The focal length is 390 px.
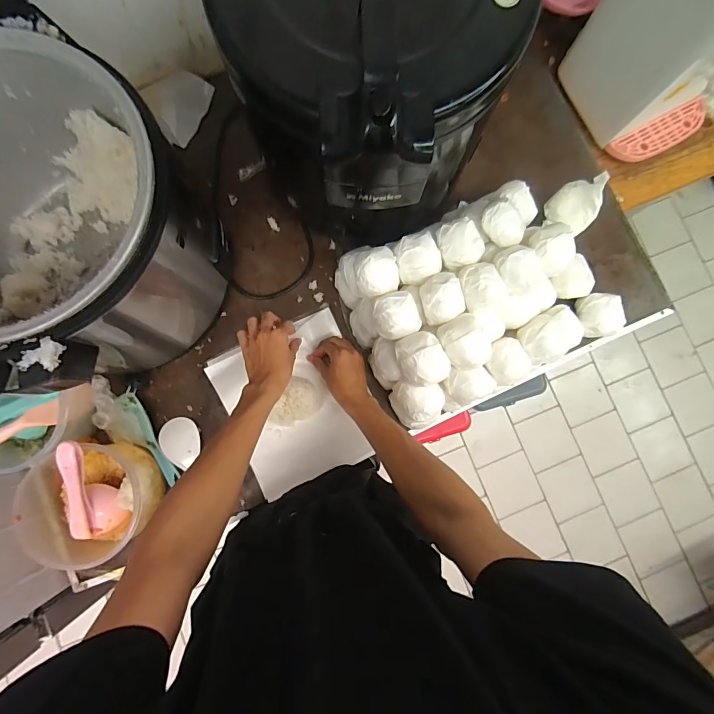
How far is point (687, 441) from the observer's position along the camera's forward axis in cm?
160.3

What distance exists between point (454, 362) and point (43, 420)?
674 mm

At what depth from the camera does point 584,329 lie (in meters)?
0.72

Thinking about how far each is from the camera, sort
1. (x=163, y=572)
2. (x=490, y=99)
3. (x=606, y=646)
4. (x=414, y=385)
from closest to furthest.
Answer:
(x=606, y=646)
(x=163, y=572)
(x=490, y=99)
(x=414, y=385)

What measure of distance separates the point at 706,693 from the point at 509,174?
770 mm

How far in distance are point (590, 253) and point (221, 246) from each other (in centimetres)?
71.2

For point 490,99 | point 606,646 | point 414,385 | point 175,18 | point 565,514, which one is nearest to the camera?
point 606,646

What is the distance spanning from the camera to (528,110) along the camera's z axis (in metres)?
0.81

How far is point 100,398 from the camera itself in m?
0.65

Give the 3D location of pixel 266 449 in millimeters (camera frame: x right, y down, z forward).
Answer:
(-166, 170, 718)

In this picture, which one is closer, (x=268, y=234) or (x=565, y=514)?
(x=268, y=234)

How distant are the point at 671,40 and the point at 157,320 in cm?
97.5

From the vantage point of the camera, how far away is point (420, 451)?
20.54 inches

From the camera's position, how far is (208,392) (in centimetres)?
72.1

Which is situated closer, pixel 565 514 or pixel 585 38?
pixel 585 38

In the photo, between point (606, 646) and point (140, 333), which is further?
point (140, 333)

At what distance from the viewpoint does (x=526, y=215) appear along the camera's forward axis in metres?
0.70

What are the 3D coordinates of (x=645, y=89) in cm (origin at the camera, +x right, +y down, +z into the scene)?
(52.4, -48.6, 70.9)

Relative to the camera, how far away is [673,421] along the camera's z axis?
1.60 m

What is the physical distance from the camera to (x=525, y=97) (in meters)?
0.82

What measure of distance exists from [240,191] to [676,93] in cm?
84.3

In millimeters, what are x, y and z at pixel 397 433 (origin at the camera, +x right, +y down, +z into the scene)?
(58, 110, 561)

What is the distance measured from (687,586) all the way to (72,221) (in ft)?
7.40
